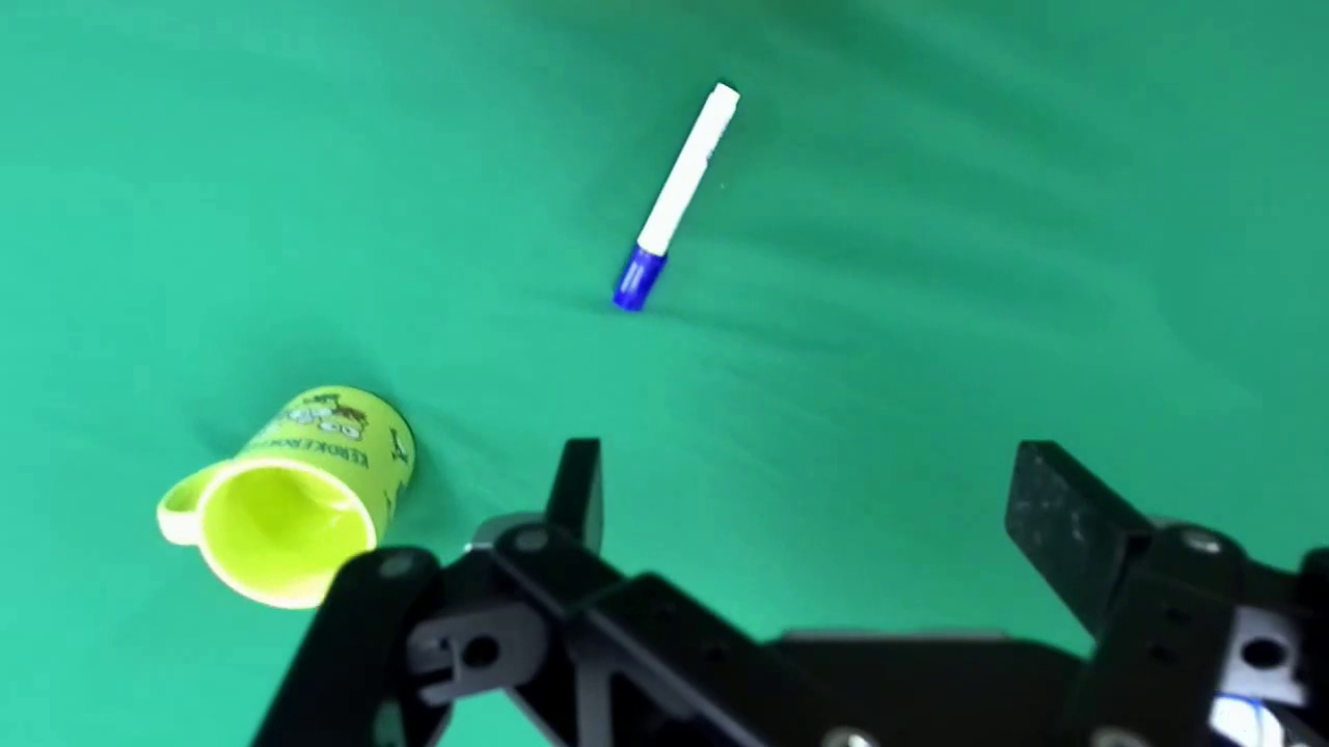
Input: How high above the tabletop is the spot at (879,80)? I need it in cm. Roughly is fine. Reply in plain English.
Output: Its height is 0 cm.
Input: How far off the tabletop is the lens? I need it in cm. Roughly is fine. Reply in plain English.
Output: It's 43 cm up.
